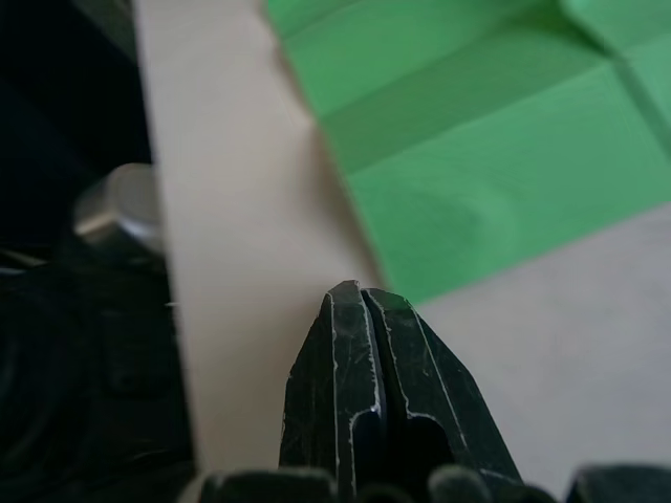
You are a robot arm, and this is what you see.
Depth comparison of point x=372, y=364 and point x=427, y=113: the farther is point x=427, y=113.
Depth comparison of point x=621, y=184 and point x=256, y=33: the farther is point x=256, y=33.
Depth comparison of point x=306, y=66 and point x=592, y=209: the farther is point x=306, y=66.
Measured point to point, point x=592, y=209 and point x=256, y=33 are 5.1 in apart.
